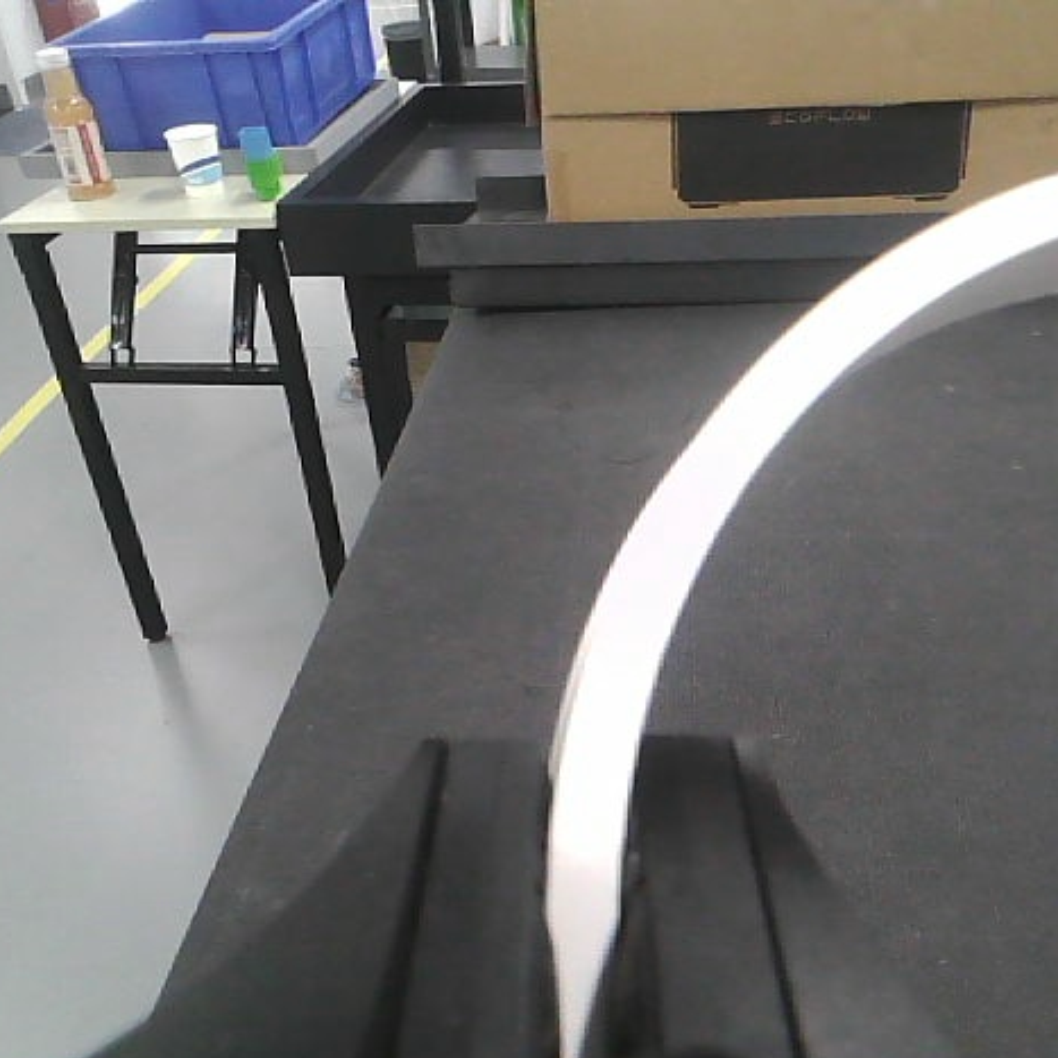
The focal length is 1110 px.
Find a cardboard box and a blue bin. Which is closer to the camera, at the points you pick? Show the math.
Cardboard box: pixel (816, 100), depth: about 92.1 cm
Blue bin: pixel (232, 60), depth: about 150.3 cm
Compare the depths: 92.1 < 150.3
Answer: cardboard box
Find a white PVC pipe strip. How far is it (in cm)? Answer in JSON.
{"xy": [775, 384], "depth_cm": 10.9}
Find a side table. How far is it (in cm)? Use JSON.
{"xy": [91, 207], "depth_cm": 149.9}
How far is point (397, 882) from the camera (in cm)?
8.3
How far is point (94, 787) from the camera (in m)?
1.584
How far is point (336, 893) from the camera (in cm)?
8.3
